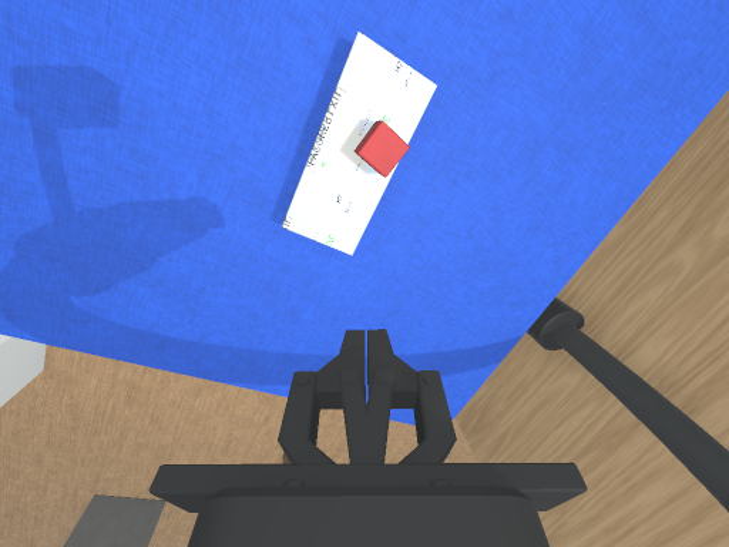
the point at (x=412, y=359) depth (from camera) = 20.7 in
depth diff the point at (x=13, y=311) - the box near (x=333, y=163) = 2.2 in
the cube near (x=382, y=148) observed depth = 11.3 in
the cube near (x=382, y=148) to the box near (x=333, y=163) straight line = 2.5 in
